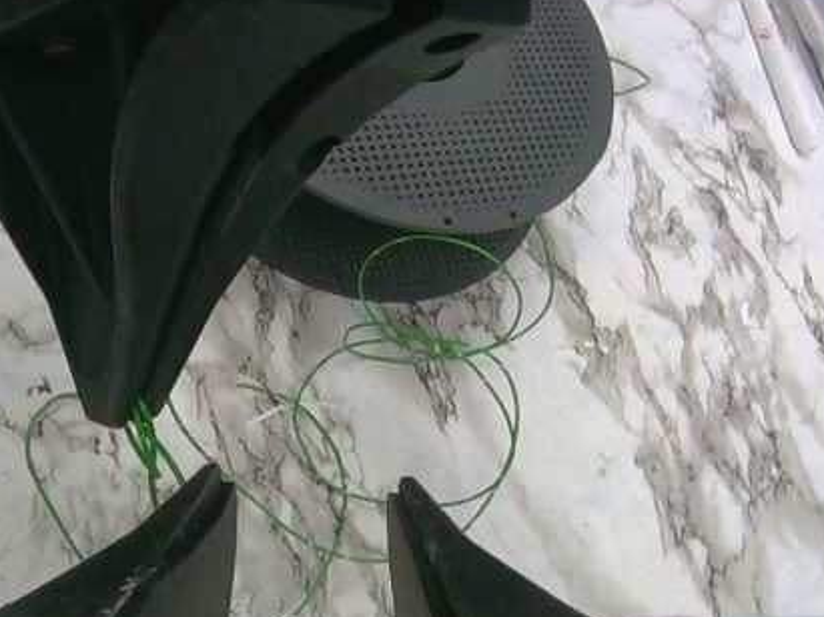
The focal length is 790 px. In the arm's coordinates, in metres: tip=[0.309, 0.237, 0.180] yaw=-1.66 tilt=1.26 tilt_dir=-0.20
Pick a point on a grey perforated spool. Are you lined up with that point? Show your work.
Grey perforated spool: pixel (486, 147)
Going straight down, the gripper lands at: (190, 600)
Error right in the image ≈ 0.103 m
Error up in the image ≈ 0.177 m
Image right, in the arm's axes = (cos(yaw), sin(yaw)) = (cos(-1.66), sin(-1.66)) = (-0.089, -0.996)
Image up, in the arm's axes = (-sin(yaw), cos(yaw)) = (0.996, -0.089)
Move = error right × image right + error up × image up = 0.103 × (-0.089, -0.996) + 0.177 × (0.996, -0.089) = (0.167, -0.118) m
New position = tip + move = (0.309, 0.237) + (0.167, -0.118) = (0.476, 0.119) m
Distance to move = √(0.167² + (-0.118)²) = 0.204 m
Lined up (within 0.02 m)? 0.204 ≥ 0.02, so no
